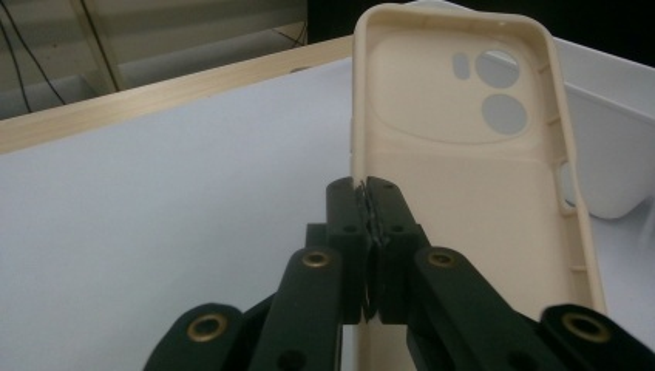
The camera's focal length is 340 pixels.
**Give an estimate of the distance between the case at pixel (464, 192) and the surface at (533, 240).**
1.0 in

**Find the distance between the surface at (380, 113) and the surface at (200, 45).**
61.4 in

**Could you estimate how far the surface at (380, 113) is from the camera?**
4.8 in

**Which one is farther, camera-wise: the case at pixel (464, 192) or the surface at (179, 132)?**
the surface at (179, 132)

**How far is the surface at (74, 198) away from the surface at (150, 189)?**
2.1 in

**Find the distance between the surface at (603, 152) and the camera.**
9.8 in

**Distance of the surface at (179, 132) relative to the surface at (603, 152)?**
14.0 in

